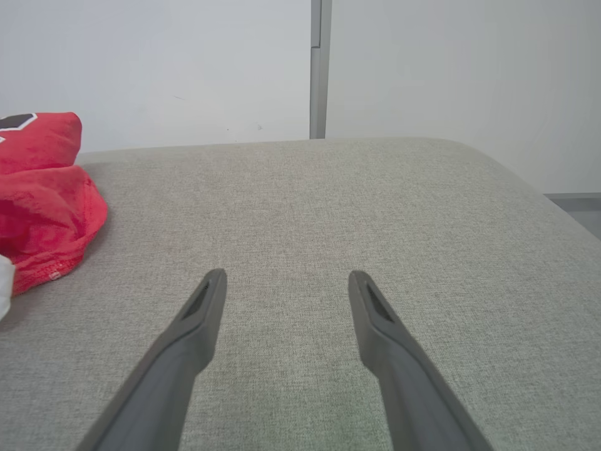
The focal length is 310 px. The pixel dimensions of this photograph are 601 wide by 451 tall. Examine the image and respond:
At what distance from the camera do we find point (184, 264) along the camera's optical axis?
0.217m

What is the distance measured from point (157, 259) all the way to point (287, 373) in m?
0.124

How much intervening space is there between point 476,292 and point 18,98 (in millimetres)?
780

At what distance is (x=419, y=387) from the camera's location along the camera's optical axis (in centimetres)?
6.7

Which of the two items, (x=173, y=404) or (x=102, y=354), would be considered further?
(x=102, y=354)

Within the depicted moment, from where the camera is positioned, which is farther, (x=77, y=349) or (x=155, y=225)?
(x=155, y=225)

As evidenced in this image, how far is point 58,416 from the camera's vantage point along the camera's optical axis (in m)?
0.142

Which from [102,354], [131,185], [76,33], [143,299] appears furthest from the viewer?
[76,33]

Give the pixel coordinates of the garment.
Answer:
(2, 181)

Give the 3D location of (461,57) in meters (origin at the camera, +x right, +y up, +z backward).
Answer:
(0.329, 0.344, -0.632)

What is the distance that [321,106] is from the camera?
64.1 centimetres

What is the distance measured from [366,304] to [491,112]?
0.804 metres

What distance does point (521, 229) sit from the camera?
274mm

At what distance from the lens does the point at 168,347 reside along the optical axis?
7.3 centimetres

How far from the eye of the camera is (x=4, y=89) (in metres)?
0.518

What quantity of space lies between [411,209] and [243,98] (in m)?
0.436

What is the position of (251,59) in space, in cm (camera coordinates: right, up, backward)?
(-8.9, 30.1, -54.9)

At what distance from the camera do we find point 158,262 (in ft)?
0.710
